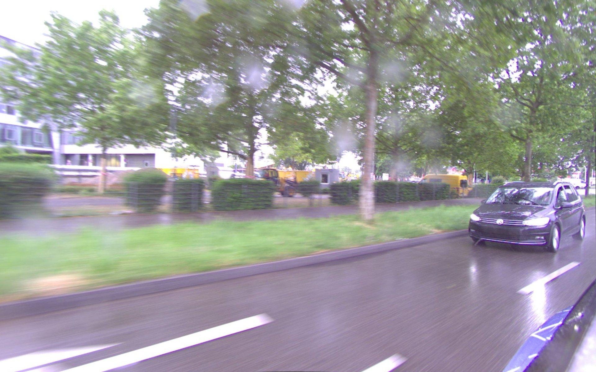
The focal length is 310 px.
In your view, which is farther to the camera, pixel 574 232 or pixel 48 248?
pixel 574 232

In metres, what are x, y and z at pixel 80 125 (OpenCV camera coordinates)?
(-15.62, -3.99, 22.50)

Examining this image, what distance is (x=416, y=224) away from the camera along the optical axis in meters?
10.1

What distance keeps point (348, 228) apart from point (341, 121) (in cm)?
1345

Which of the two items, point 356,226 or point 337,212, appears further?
point 337,212

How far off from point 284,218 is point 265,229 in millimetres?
3662

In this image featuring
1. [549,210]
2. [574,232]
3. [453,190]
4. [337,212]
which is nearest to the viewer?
[549,210]

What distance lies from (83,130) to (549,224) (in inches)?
1162

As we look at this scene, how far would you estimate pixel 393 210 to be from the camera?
52.2ft

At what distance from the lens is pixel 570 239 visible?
8.00m

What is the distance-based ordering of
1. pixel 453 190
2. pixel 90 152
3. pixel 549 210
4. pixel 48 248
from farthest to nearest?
pixel 90 152
pixel 453 190
pixel 549 210
pixel 48 248

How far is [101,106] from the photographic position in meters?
20.7

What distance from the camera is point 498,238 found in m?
7.42

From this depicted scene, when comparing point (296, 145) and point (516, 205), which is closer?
point (516, 205)

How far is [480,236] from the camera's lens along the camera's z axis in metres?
7.58

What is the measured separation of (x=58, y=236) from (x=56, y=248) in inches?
54.7

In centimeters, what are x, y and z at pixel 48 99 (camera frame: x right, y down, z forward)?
(-1480, -484, 1856)

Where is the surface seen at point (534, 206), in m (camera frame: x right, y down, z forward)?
(5.79, 0.56, 7.40)

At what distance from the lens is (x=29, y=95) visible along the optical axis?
66.5ft

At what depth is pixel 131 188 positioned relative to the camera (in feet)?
41.8

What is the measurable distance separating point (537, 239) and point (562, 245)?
97 cm

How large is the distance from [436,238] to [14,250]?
939cm

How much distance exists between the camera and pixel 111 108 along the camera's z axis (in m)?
17.0
